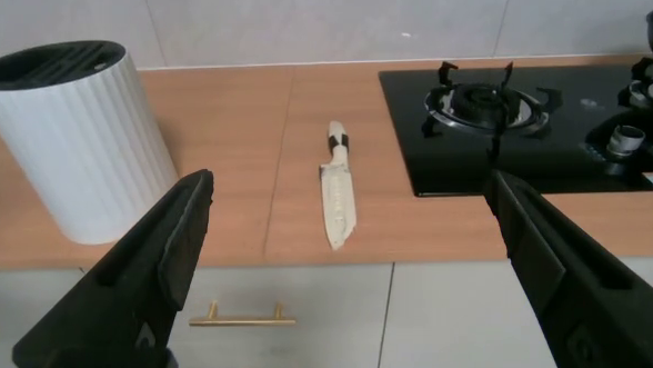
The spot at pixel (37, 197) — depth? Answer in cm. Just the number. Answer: 50.6
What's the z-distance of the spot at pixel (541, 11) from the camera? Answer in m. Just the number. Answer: 0.866
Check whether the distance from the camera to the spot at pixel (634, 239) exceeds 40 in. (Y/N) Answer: N
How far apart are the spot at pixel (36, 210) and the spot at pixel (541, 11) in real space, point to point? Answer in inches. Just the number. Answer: 42.3
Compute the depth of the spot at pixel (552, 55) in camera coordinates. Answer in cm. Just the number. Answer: 93.7
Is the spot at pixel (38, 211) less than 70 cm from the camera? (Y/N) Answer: Y
